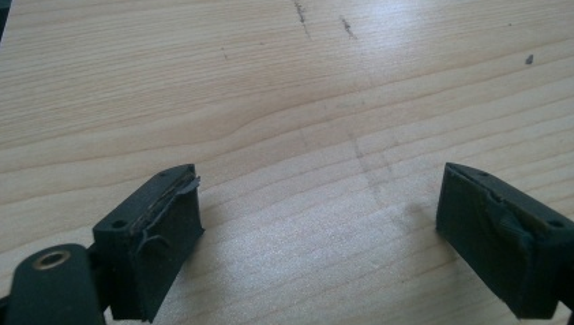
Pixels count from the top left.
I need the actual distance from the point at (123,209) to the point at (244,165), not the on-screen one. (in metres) Approx. 0.056 m
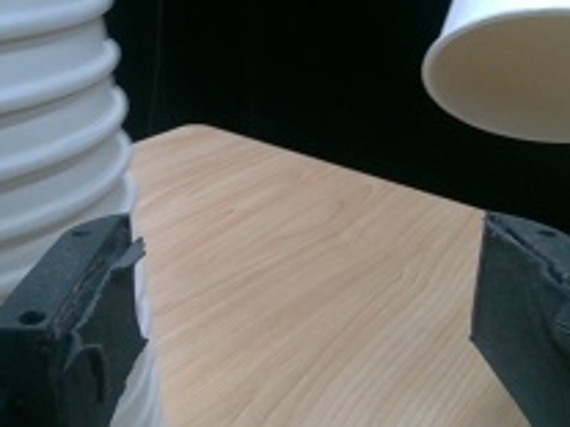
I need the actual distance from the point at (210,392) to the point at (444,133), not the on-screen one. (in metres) Approx. 0.967 m
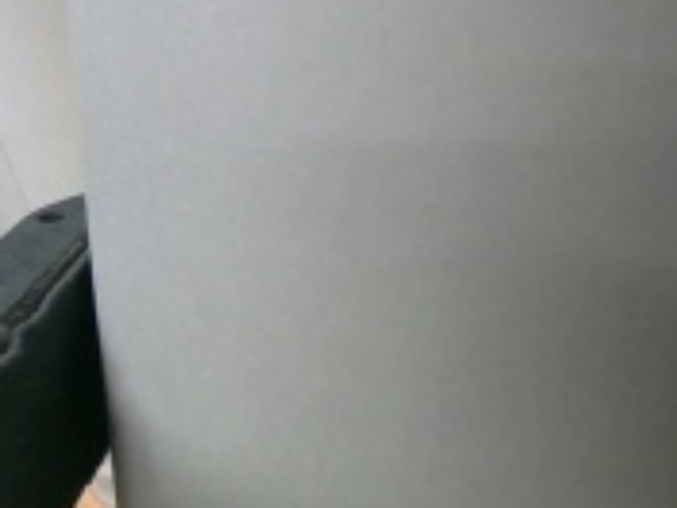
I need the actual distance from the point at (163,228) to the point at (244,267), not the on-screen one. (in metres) Approx. 0.008 m
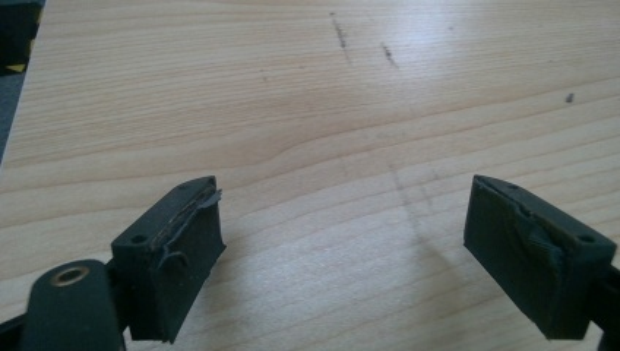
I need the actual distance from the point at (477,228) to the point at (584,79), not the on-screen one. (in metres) Approx. 0.129 m
